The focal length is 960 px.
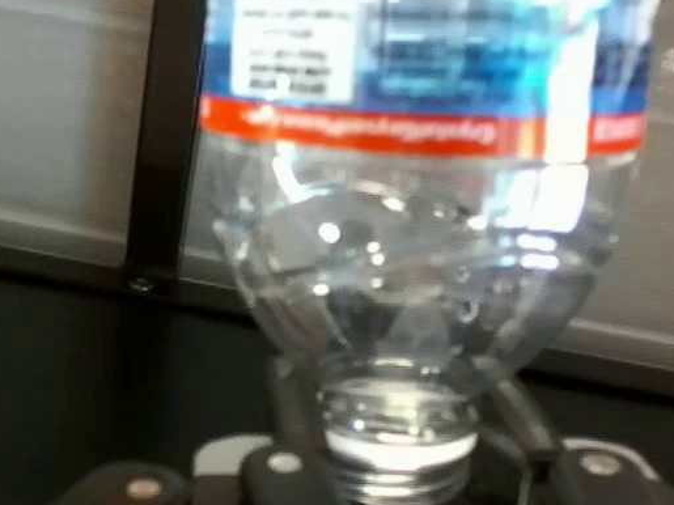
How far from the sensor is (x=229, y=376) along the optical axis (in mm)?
376

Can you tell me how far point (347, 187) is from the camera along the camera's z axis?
0.445ft

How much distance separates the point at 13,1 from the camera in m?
0.43

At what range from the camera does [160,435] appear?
12.69 inches

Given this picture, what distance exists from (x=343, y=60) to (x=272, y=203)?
0.074 ft

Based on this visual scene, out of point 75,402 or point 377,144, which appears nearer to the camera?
point 377,144

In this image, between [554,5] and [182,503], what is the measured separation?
80 mm

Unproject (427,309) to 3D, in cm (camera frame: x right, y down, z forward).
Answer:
(1.2, 0.8, 13.9)

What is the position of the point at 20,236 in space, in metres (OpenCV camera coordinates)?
(-0.159, -0.009, 0.468)

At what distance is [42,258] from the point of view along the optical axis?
0.43 m

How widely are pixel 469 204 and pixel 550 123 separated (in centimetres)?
1.5

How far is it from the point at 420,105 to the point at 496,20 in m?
0.01

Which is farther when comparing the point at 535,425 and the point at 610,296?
the point at 610,296

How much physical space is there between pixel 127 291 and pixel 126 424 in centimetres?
10.9

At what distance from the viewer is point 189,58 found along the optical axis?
412mm

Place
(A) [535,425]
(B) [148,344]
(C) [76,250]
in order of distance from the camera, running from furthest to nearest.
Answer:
(C) [76,250] → (B) [148,344] → (A) [535,425]

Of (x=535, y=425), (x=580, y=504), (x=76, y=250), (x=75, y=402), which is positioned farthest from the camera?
(x=76, y=250)

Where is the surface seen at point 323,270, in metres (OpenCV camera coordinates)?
(-0.002, 0.003, 0.139)

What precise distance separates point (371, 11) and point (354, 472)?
0.222 feet

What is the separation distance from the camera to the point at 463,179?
0.441 feet

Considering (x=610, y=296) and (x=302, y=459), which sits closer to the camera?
(x=302, y=459)

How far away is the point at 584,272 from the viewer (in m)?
0.15

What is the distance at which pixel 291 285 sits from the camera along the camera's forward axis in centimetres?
14.2
